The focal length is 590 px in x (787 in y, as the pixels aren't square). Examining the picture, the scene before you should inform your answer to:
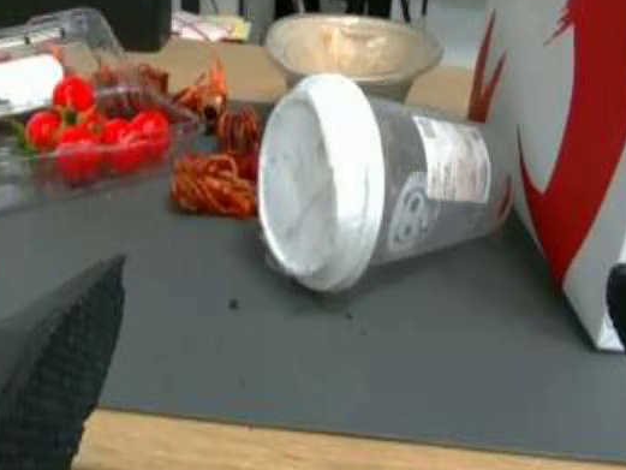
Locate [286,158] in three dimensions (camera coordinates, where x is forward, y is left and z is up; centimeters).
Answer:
(32.7, 1.5, 3.2)

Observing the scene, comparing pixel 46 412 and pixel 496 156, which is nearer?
pixel 46 412

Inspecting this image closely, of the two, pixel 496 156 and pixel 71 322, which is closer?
pixel 71 322

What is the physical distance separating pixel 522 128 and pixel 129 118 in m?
0.332

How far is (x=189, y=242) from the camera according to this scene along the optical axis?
14.69 inches

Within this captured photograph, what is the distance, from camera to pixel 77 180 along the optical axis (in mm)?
409

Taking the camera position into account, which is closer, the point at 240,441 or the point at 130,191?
the point at 240,441

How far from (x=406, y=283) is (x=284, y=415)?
0.123 metres

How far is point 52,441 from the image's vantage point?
9.0 centimetres

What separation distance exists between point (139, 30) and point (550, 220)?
572mm

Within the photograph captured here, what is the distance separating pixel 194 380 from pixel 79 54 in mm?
364

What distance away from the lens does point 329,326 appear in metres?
0.312

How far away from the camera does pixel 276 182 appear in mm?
334

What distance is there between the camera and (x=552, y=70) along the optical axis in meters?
0.361

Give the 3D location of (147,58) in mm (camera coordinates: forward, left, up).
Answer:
(741, 211, 166)

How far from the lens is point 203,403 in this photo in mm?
259

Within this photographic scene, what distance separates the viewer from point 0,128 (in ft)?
1.430

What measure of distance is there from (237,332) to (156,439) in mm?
72

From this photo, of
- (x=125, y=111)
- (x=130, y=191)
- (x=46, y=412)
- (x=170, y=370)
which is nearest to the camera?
(x=46, y=412)

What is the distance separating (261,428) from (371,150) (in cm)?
11.9

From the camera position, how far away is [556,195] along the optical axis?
0.356 m

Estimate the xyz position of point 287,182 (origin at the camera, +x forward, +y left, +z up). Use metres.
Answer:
(0.327, 0.015, 0.021)

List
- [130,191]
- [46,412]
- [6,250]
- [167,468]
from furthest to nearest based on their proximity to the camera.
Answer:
1. [130,191]
2. [6,250]
3. [167,468]
4. [46,412]
